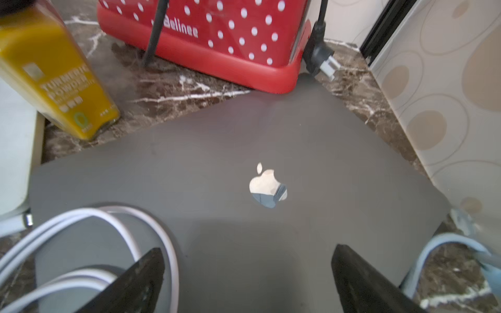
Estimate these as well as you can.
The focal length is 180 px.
Question: What distance along the pointing axis separates the jaws from the yellow bottle at pixel (54,76) in cm? Round it.
Answer: 6

Question: What distance along the pointing axis separates the jaws from the dark grey laptop at pixel (244,135) in cm? Round it.
Answer: 10

Question: What distance along the pointing axis separates the jaws from the red toaster at pixel (216,32) in cm? Round it.
Answer: 16

